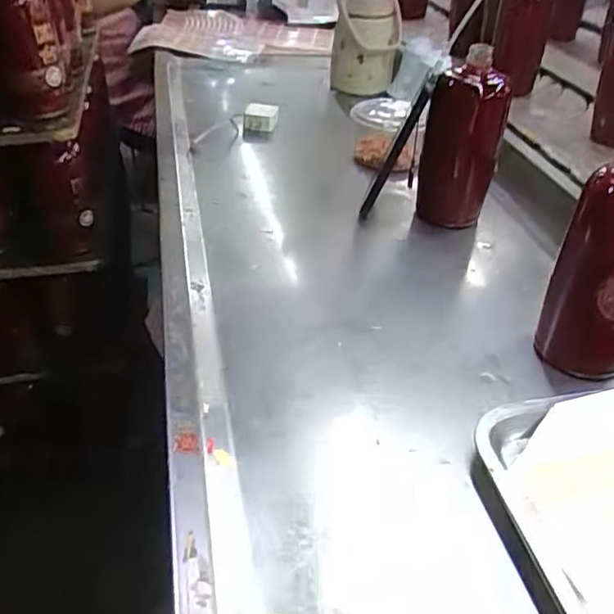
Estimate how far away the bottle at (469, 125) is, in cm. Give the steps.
Endpoints: (480, 43), (446, 228)
True size ≈ 21.6 cm
Apparent size = √((480 - 446)² + (228 - 43)²) = 188 px
Focal length ≈ 630 px
Depth = focal length × true size / apparent size = 630 × 21.6 / 188 = 72.4 cm
